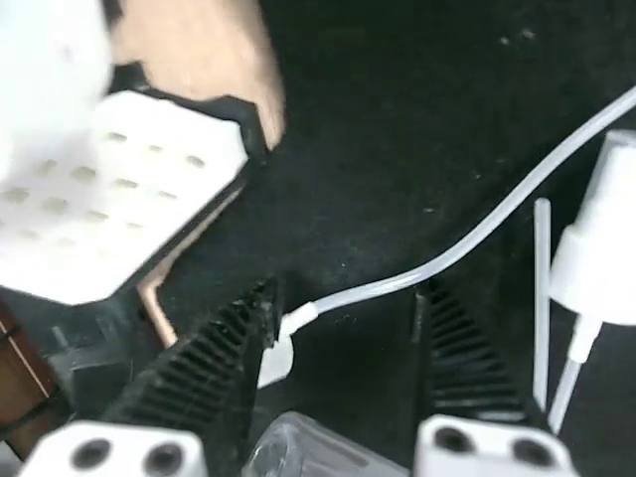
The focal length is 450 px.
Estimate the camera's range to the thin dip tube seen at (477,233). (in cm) 12.1 cm from the camera.
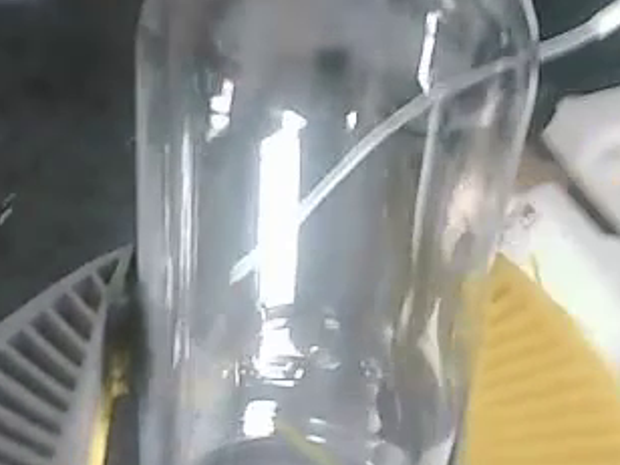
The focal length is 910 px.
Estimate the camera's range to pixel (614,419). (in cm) 12.5 cm from the camera.
